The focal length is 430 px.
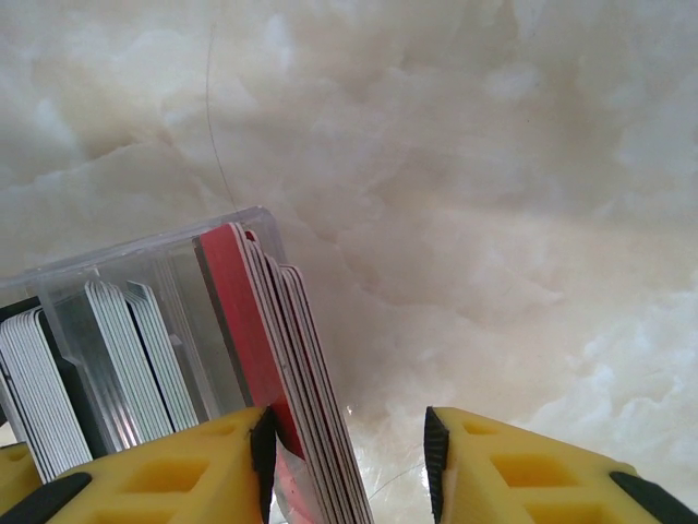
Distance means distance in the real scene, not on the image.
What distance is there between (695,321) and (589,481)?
0.130 metres

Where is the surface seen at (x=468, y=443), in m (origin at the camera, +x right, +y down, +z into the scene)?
(0.020, 0.030, 0.072)

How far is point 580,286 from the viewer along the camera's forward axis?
0.153 meters

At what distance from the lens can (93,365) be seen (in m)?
0.104

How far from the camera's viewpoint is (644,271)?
0.151 metres

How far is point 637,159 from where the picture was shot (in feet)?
0.476

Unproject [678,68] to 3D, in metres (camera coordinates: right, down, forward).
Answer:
(0.108, -0.065, 0.140)

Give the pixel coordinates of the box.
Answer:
[165,273]

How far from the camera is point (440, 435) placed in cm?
8.0

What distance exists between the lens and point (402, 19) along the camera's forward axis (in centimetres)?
14.1

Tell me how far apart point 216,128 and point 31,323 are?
83mm

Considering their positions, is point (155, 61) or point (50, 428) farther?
point (155, 61)

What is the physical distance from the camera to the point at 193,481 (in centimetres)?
7.1

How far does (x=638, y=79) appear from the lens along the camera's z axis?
0.141 metres

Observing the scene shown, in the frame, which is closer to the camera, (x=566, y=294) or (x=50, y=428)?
(x=50, y=428)

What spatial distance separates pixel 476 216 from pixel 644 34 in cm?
7.9

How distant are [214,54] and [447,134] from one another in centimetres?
8.5
